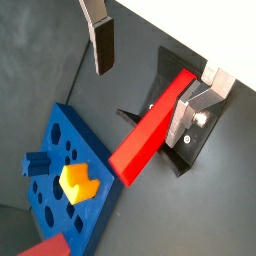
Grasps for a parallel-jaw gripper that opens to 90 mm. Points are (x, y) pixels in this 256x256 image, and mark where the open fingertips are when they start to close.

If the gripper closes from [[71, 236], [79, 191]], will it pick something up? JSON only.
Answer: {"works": false, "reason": "finger_hits_object"}

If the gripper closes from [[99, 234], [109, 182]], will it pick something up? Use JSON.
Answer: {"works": false, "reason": "misses"}

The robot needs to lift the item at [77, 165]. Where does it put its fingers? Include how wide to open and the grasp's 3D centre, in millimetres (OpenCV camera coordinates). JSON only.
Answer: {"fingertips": [[79, 206], [89, 165]], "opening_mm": 65, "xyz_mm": [-76, 80, 293]}

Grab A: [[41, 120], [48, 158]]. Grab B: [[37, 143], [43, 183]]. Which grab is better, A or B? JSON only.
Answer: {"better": "B", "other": "misses"}

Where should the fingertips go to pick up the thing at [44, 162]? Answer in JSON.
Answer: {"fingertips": [[38, 146], [38, 180]]}

